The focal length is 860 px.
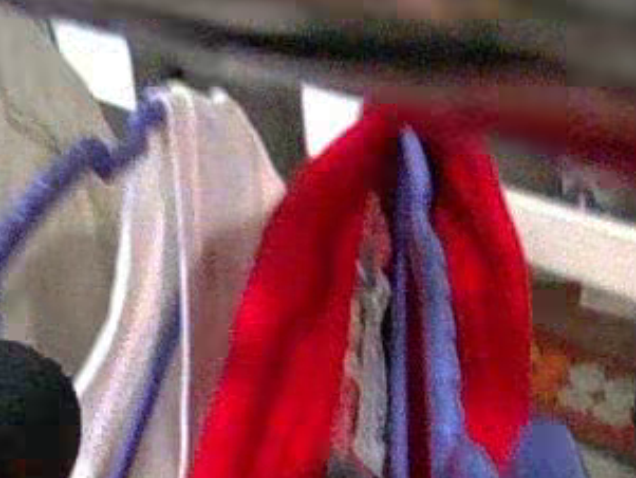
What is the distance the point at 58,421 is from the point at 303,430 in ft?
0.366

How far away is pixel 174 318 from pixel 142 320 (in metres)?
0.011

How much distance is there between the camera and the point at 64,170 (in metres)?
0.213

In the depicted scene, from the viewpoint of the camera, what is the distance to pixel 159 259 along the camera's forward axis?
0.254 m

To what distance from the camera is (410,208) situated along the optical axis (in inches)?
9.13

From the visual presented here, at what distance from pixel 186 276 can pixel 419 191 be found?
2.99 inches

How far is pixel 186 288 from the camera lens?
26.0cm

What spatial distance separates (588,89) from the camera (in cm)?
6.7

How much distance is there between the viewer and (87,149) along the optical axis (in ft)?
0.733

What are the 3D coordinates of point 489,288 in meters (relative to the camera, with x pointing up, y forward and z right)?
(-0.014, 0.245, 0.049)

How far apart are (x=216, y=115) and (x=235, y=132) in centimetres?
1.3

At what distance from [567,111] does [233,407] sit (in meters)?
0.134

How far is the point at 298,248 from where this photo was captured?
215 mm

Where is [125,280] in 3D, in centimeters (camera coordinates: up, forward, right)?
(-1.2, 24.5, -5.5)

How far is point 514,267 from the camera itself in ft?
0.817

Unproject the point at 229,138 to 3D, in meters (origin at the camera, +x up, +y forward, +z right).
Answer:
(0.033, 0.290, -0.030)

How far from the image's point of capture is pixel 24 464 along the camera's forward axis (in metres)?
0.083
